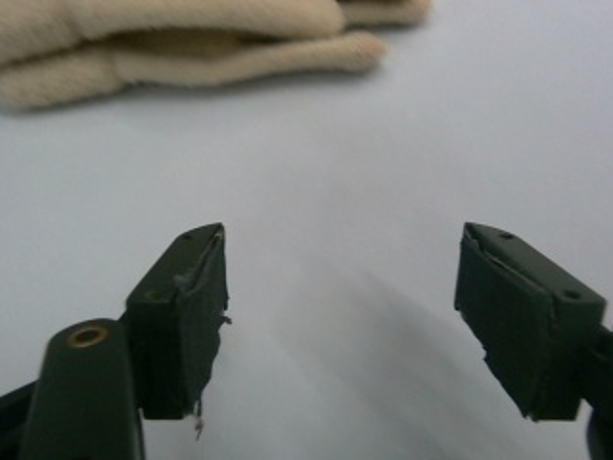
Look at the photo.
Query: Give me the direct distance from the glove @ (161, 45) to the point at (87, 27). Use centimetres.
Result: 2.7cm
Query: Measure the point at (361, 43) to the point at (456, 39), straight line. Use centimetres.
Result: 5.9cm
Query: Depth to the glove @ (161, 45), please. Use centimetres.
Result: 16.7cm
Query: I need to know if the point at (87, 27) is closer than 6.6cm to the camera.
Result: no
Query: Between the point at (225, 361) and the point at (66, 144), how far is it (centimetres)?
Result: 11.3cm
Query: Checking: how far is the point at (456, 39) from my camera right now (centimetres)?
Result: 19.9cm
